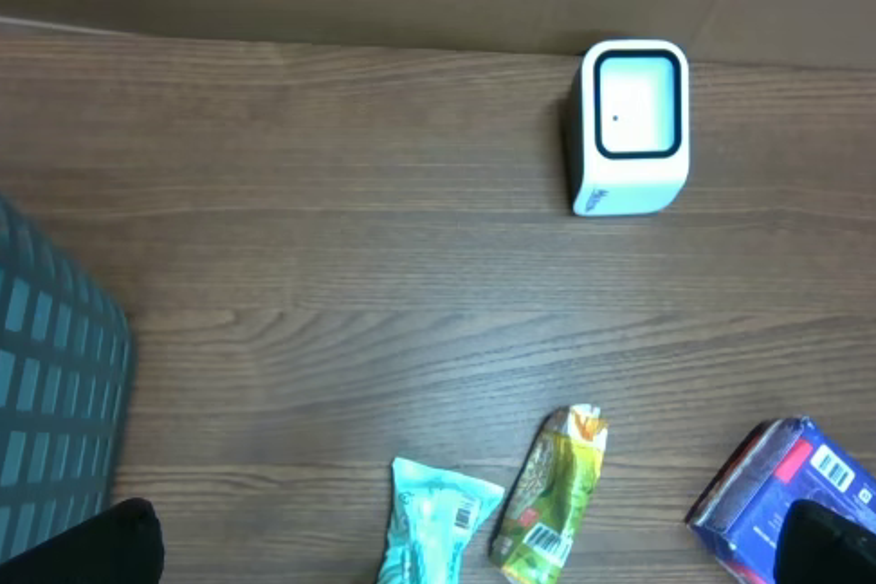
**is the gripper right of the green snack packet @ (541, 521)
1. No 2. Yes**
1

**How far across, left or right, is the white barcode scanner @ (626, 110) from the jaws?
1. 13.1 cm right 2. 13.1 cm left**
1

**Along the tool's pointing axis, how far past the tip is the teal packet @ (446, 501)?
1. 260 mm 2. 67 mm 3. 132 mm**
1

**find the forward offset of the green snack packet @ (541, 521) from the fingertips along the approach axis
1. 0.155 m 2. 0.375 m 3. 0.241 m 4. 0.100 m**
3

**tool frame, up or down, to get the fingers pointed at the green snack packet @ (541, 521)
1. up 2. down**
2

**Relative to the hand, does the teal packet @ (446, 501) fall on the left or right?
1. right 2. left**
2

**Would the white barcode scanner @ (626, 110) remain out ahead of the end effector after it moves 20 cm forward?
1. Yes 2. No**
1

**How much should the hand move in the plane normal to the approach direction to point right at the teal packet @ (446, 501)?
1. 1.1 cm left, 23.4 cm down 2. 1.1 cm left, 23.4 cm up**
1

